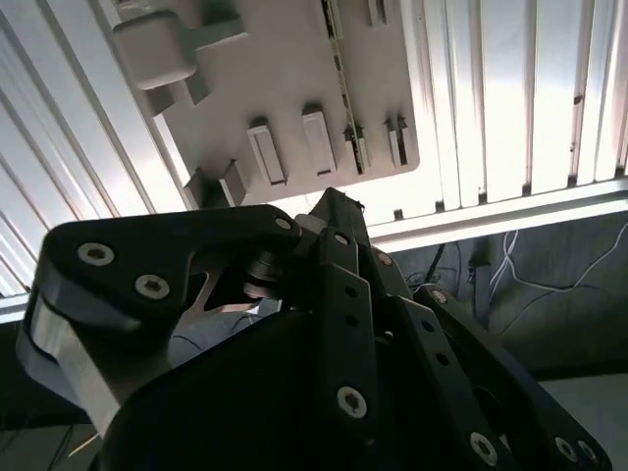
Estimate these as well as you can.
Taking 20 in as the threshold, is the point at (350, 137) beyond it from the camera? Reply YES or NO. NO.
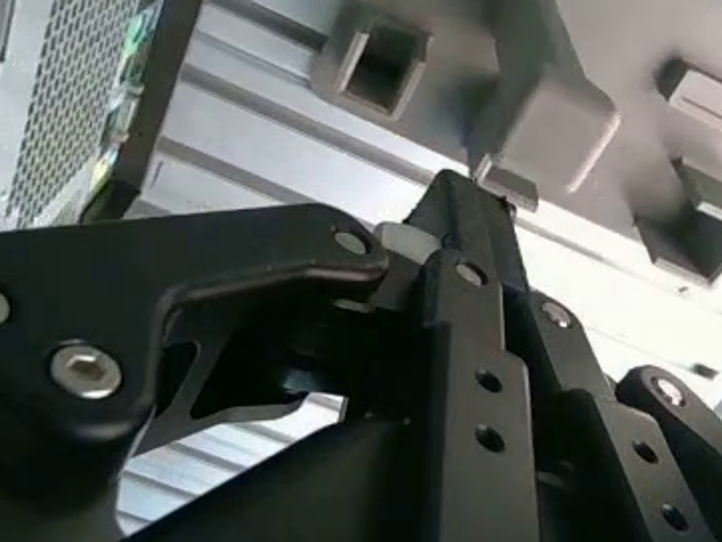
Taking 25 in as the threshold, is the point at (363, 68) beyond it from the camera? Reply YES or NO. NO.
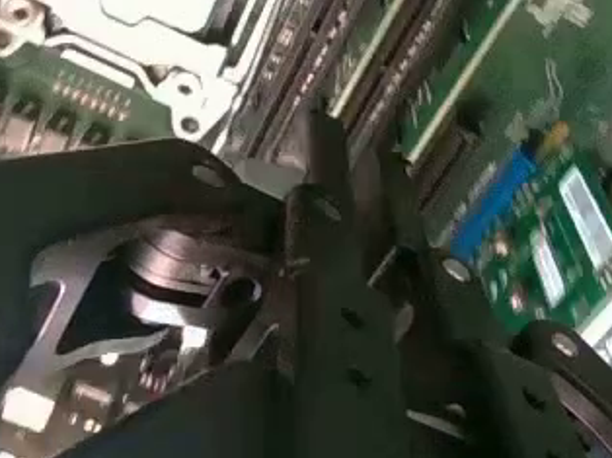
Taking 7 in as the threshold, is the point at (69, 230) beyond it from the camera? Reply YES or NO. NO.
